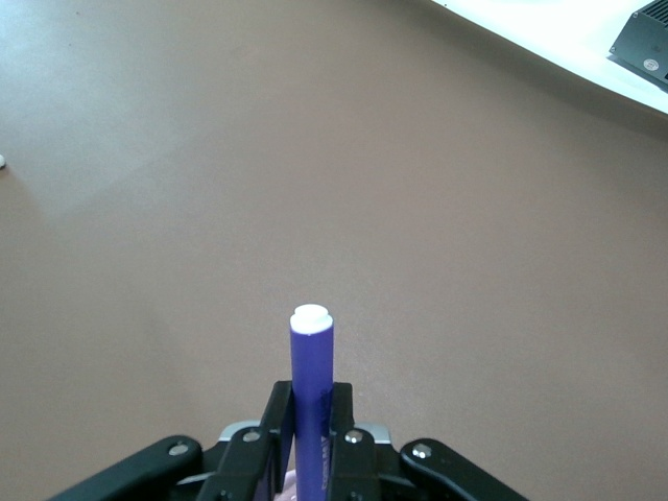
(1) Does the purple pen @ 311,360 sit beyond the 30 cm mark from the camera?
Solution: nope
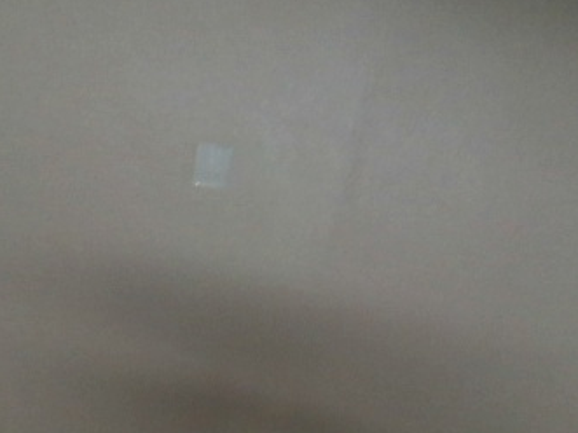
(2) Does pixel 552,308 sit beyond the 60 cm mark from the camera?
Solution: nope
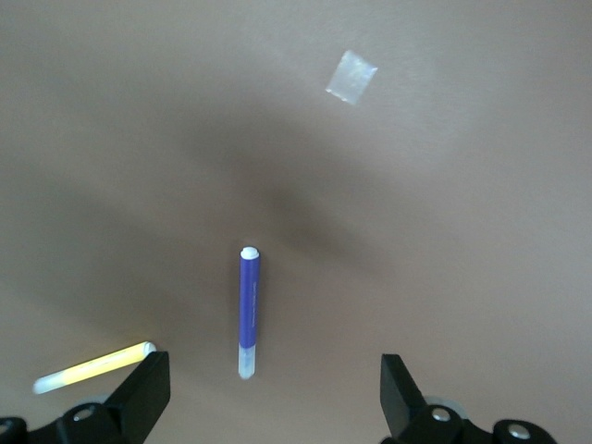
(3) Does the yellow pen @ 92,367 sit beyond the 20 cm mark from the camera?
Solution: yep
